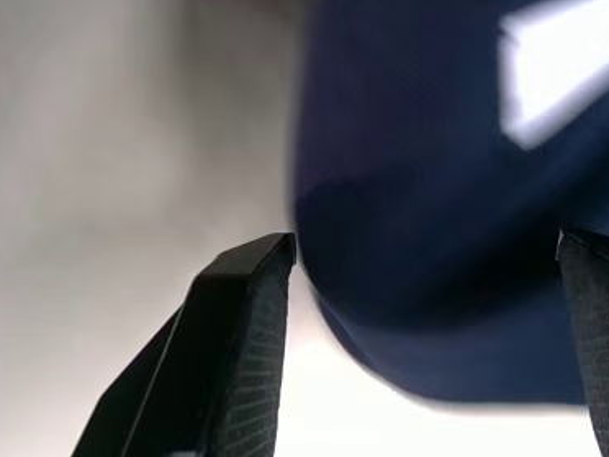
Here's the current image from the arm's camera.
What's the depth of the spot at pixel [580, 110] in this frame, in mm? Maybe 92 millimetres.
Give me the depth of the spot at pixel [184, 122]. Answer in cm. I'd say 11.8 centimetres.
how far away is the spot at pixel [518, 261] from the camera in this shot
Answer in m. It's 0.099 metres away.
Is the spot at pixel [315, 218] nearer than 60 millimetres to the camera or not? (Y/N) N.
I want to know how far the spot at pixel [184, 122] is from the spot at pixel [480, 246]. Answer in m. Roughly 0.057 metres.
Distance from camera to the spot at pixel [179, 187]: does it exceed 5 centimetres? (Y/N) Y.
